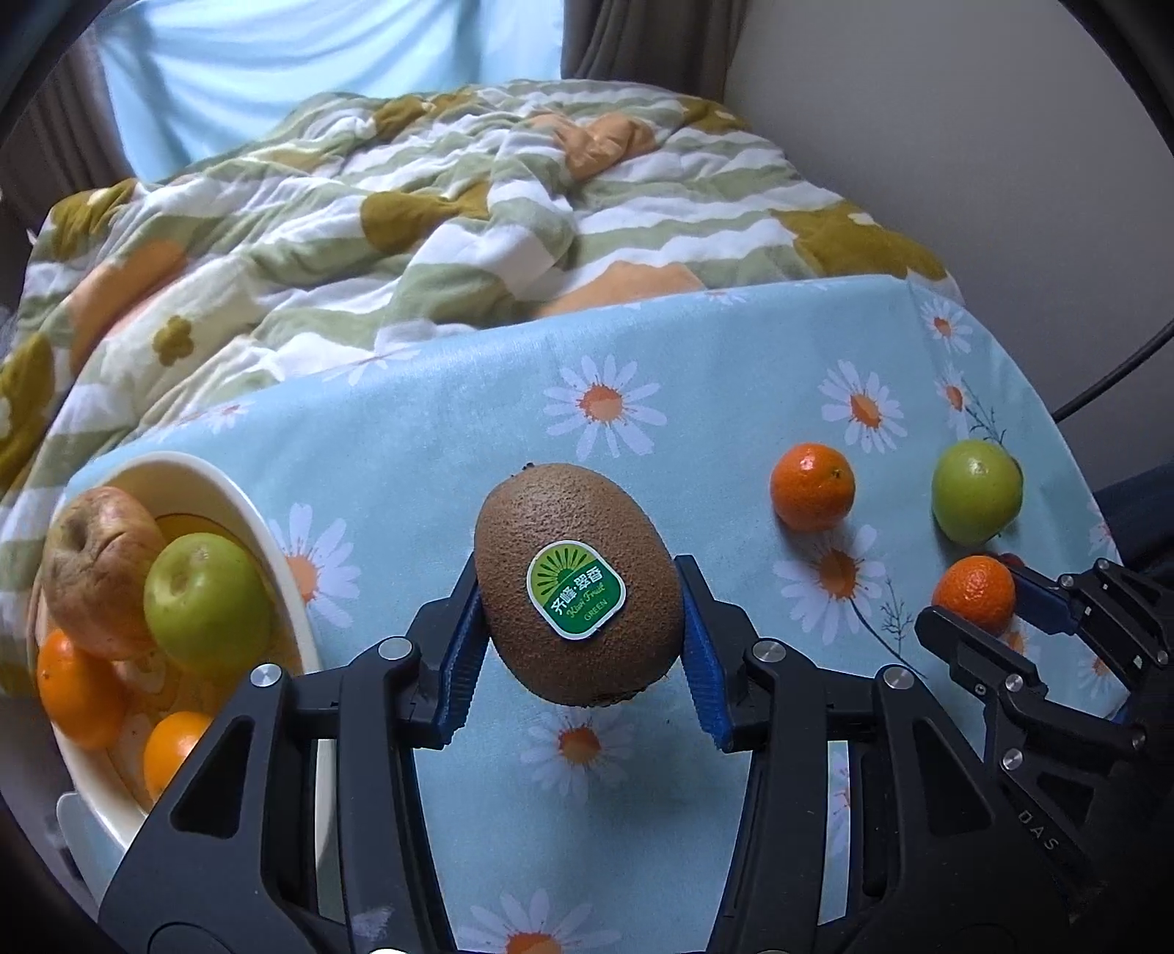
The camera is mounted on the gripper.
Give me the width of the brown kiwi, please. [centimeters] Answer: Around 4.5 cm.
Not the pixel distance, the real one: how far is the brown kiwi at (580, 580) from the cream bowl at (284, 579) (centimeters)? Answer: Around 10.0 cm.
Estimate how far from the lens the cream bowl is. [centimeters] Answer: Around 11.8 cm.
